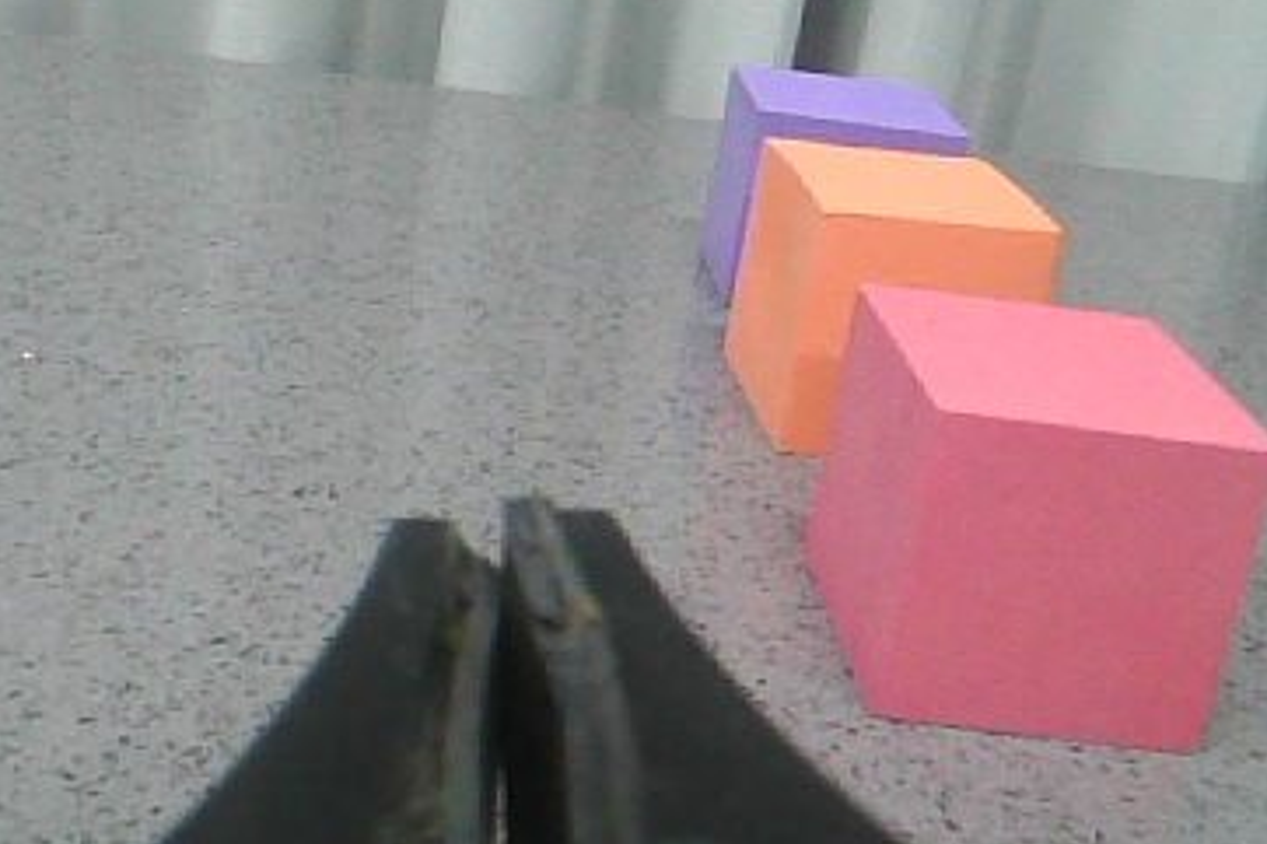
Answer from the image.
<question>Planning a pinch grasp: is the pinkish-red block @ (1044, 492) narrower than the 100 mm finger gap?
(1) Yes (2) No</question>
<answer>1</answer>
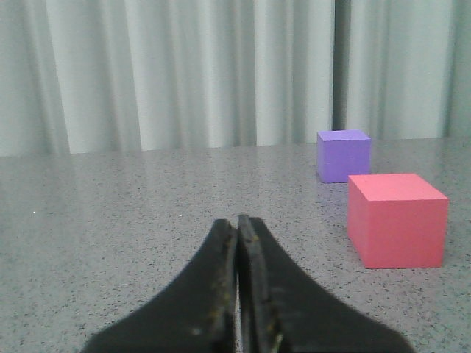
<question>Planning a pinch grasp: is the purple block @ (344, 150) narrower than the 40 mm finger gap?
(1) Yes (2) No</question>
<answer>2</answer>
